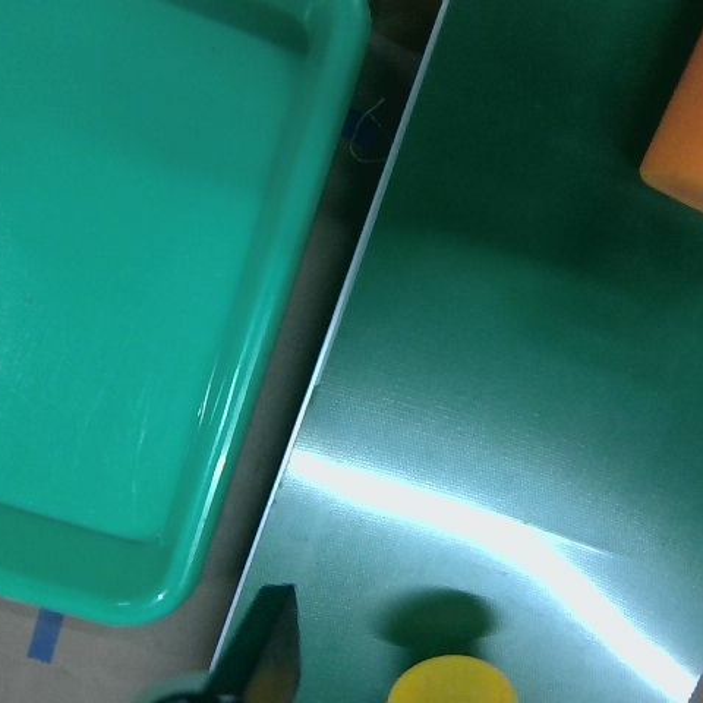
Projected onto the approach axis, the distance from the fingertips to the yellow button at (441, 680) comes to 35 millimetres.
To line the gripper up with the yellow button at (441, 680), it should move 15 millimetres to the left and 41 millimetres down.
